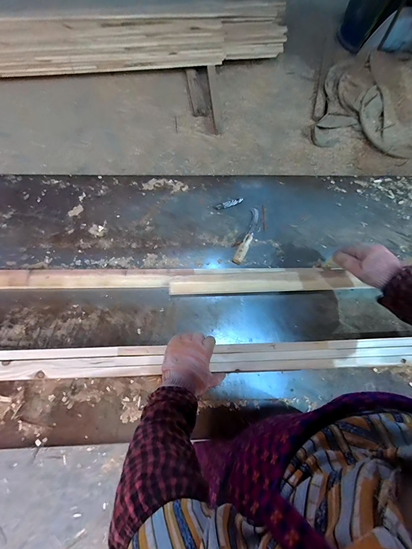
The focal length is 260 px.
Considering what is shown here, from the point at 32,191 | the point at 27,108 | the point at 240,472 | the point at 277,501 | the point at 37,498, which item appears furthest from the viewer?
the point at 27,108

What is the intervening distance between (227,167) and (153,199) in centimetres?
119.6

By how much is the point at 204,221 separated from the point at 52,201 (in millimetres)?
434

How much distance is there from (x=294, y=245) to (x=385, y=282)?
9.97 inches

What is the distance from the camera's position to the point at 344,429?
235mm

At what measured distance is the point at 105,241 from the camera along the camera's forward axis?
2.264 ft

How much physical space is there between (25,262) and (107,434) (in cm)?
46.2

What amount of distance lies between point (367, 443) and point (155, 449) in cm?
23.1

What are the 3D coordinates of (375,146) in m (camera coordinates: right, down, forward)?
(1.062, -0.802, 1.607)

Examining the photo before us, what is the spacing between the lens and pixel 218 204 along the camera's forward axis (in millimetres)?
732

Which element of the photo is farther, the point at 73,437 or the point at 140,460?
the point at 73,437

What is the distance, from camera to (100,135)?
2.026 meters

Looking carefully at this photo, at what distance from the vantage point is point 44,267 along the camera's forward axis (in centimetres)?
65.3

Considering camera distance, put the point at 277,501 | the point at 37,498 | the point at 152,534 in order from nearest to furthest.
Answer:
the point at 277,501 < the point at 152,534 < the point at 37,498

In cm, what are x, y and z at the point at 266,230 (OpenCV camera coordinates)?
(16.8, -12.2, 71.4)

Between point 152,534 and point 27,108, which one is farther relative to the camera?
point 27,108

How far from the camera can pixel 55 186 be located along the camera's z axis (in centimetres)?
74.4

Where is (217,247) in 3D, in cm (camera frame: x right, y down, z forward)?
(3.2, -7.3, 69.3)

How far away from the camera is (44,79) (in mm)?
2106

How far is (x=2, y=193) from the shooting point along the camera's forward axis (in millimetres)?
728

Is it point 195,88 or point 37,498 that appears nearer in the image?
point 37,498

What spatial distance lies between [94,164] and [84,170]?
0.246ft

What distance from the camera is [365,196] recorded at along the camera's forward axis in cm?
74.8
